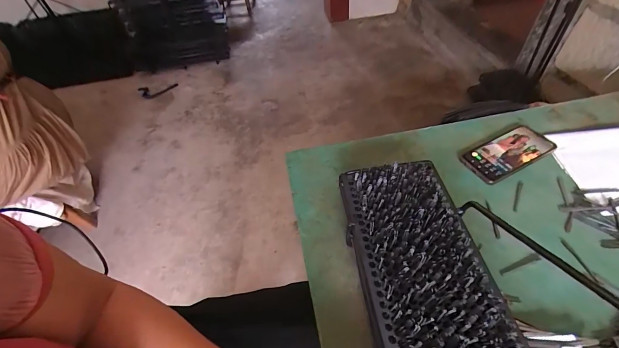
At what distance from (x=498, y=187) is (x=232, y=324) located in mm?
478

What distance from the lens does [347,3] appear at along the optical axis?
2378 millimetres

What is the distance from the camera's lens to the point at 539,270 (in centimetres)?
41.1

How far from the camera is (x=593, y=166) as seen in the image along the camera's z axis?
518 millimetres

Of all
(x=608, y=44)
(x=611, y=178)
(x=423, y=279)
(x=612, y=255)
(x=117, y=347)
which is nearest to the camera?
(x=117, y=347)

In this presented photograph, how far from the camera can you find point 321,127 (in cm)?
163.3

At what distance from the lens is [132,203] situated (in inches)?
54.58

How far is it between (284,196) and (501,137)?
935 mm

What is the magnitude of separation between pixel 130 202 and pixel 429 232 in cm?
142.4

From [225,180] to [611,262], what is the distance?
1278 mm

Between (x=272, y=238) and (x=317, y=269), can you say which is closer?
(x=317, y=269)

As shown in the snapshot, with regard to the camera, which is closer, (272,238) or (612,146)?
(612,146)

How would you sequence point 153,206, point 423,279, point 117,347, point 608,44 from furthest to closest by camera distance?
point 153,206 → point 608,44 → point 423,279 → point 117,347

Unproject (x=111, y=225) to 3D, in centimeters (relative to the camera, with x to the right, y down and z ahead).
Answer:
(-87.9, 23.0, 132.1)

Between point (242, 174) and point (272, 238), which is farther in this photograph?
point (242, 174)

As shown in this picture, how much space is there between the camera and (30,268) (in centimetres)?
21.3

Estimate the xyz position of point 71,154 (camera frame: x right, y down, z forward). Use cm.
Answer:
(-94.2, -7.7, 118.0)

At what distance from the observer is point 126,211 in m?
1.347

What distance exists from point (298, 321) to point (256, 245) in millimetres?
774

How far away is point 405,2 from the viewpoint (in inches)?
90.91

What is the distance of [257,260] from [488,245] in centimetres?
84.5

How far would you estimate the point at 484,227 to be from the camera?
1.506 feet

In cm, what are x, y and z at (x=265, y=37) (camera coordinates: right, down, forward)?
(-33.5, -104.7, 228.9)
